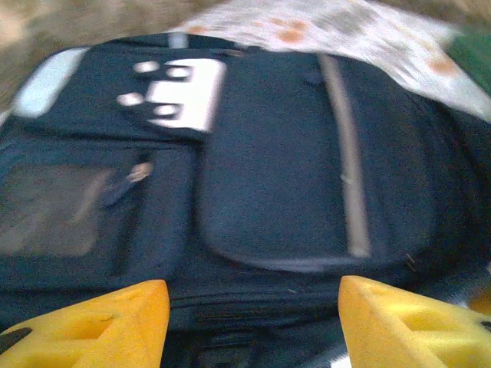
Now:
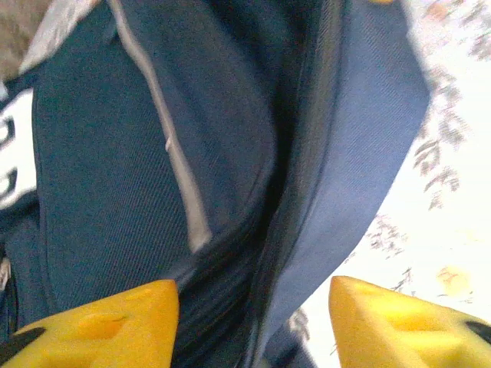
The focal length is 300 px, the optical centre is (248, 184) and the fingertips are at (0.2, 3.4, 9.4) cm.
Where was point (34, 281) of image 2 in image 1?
[176, 190]
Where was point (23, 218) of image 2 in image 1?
[181, 144]
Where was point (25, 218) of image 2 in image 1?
[183, 145]
